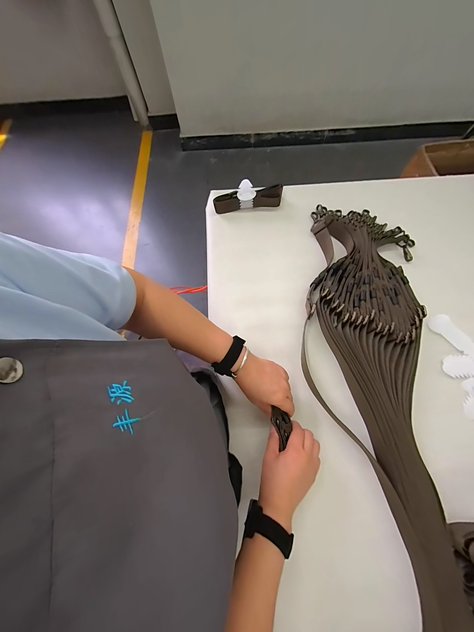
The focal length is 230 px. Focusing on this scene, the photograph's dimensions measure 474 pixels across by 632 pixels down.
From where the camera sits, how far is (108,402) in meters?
0.16

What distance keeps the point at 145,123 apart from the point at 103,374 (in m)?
2.78

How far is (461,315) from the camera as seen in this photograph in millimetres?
523

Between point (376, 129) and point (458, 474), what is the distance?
2.31 metres

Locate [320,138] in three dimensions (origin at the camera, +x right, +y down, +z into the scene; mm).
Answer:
(694, -1466, 1865)

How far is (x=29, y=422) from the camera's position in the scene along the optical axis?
12.5 cm

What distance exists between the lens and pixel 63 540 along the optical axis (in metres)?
0.12

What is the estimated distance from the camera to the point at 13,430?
0.385ft

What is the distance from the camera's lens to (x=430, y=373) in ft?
1.59

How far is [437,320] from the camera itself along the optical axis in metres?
0.52

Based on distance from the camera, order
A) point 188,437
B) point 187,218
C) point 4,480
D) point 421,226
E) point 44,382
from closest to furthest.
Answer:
point 4,480 → point 44,382 → point 188,437 → point 421,226 → point 187,218

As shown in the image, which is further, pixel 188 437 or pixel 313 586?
pixel 313 586

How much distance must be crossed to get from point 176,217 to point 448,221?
1638 millimetres

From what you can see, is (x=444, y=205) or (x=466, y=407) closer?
(x=466, y=407)

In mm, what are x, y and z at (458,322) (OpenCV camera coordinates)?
(507, 16, 517)

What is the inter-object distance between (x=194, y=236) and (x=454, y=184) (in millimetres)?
1519

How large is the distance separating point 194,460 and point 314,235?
1.936 feet

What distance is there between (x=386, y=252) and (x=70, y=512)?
2.408ft

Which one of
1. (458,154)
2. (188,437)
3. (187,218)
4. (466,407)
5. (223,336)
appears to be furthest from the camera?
(187,218)

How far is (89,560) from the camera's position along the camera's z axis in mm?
127

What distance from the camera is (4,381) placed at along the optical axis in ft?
0.41

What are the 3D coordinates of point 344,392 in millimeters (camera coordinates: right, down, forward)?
(225, 161, 472)
